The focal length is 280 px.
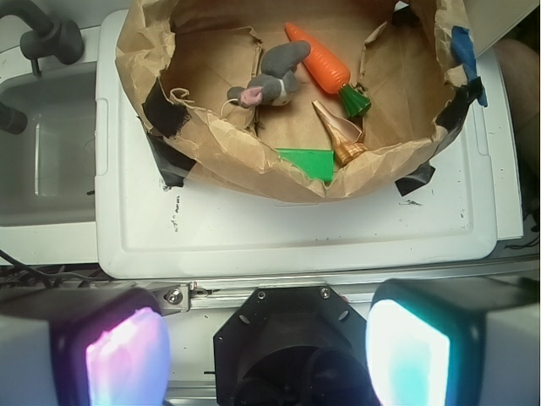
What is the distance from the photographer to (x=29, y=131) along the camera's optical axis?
0.372 metres

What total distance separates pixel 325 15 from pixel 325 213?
211mm

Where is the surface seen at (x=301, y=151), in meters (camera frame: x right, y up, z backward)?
(0.043, 0.053, -0.268)

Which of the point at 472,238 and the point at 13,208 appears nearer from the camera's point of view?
the point at 472,238

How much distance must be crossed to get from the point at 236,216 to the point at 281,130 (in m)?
0.097

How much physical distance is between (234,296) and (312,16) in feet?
0.998

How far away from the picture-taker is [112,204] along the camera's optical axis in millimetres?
287

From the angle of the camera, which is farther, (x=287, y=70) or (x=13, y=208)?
(x=13, y=208)

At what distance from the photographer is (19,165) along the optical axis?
36.3 centimetres

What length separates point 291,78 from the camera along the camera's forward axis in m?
0.243

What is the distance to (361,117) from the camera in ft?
0.887

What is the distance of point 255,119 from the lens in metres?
0.271

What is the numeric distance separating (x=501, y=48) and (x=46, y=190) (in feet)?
1.992

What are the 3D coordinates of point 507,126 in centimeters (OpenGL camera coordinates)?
(27.6, 8.9, -28.0)

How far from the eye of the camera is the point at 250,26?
0.291 metres

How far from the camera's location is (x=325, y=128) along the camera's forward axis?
0.907ft

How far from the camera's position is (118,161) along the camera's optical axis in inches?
11.44

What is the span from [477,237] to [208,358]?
305mm

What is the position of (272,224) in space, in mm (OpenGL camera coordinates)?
(16, -17, -282)

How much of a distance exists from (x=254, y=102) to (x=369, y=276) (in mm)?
200
